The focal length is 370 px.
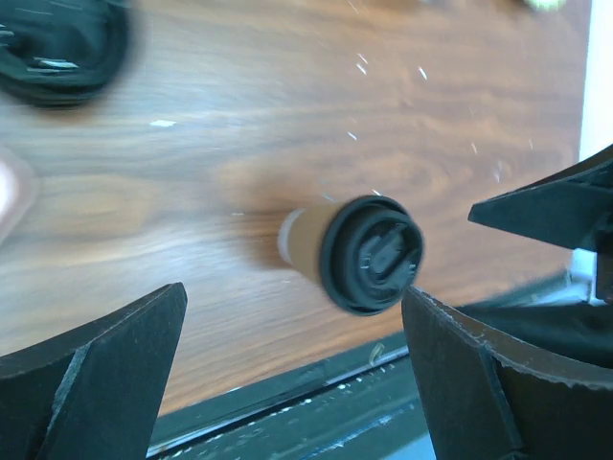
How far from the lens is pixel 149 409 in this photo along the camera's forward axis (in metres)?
0.117

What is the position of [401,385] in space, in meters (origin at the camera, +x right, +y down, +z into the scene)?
(0.106, 0.182, 0.442)

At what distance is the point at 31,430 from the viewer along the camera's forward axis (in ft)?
0.223

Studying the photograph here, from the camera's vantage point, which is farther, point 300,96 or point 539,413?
point 300,96

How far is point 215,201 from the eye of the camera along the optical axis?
300mm

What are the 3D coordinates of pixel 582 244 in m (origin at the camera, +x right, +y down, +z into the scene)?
(0.173, 0.007, 0.236)

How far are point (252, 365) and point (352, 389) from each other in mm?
128

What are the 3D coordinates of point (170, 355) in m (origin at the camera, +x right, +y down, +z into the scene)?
(-0.051, 0.044, 0.135)

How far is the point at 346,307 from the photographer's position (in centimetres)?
26.4

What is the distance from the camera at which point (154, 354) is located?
12.1 cm

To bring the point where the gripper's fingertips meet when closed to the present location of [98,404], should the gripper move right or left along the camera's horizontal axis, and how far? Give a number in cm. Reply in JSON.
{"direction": "left", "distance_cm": 4.3}

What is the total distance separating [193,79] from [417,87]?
237 mm

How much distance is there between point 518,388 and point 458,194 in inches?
16.57

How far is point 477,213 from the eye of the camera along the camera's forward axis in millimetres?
258

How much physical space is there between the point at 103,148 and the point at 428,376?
0.249m

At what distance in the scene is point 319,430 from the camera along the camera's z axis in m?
0.383

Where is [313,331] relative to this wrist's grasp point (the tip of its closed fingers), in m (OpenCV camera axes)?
(0.009, 0.072, 0.219)

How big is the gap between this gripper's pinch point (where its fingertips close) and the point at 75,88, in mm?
163

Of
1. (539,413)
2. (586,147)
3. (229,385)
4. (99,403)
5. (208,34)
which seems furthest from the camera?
(586,147)

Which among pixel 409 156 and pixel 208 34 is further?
pixel 409 156

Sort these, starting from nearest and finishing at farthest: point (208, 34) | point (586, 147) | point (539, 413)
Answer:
point (539, 413) → point (208, 34) → point (586, 147)

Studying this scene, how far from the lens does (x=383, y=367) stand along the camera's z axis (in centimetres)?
42.5

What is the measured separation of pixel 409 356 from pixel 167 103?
0.373 metres

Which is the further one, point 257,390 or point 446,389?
point 257,390

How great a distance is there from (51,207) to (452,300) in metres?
0.435

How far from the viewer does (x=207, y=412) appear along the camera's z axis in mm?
320

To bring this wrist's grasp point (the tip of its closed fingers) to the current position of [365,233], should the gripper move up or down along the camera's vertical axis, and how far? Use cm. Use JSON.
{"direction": "up", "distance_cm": 2.4}
